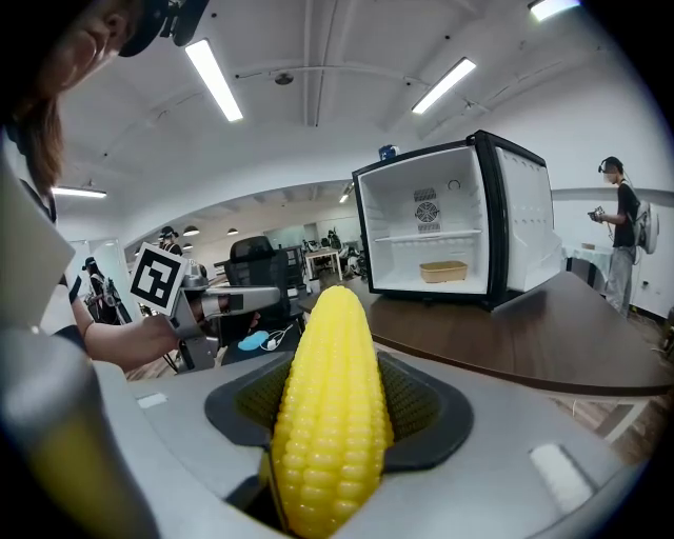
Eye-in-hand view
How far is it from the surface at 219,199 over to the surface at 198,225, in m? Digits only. 2.42
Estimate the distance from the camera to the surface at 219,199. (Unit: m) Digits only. 2.43
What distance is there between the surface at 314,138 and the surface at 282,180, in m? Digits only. 1.14
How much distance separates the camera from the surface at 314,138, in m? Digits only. 2.70
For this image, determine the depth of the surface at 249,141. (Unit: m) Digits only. 2.33
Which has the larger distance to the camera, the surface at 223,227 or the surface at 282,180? surface at 223,227
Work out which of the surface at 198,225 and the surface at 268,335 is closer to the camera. surface at 268,335
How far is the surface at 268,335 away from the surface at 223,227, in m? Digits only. 4.51
